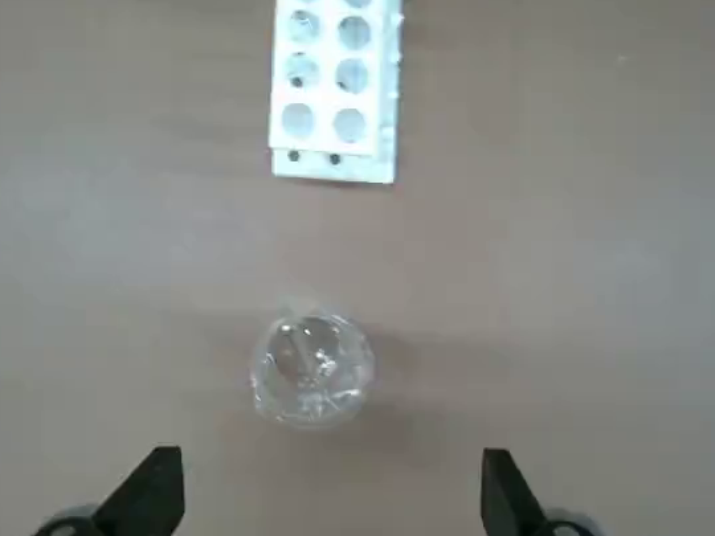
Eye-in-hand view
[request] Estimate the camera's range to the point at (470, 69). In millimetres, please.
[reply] 458 mm.
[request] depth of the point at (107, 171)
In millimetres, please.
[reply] 412 mm.
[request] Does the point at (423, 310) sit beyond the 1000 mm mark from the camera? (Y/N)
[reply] N.
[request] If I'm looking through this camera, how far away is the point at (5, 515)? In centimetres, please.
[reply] 39.2 cm.
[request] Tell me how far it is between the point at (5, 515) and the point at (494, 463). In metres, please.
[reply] 0.432 m.
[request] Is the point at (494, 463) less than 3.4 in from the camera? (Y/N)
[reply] N.
